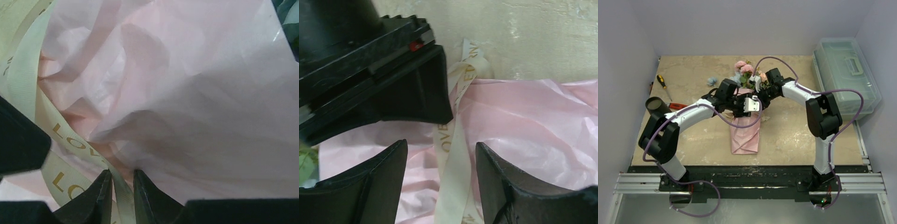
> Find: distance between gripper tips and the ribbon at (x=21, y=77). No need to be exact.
8 cm
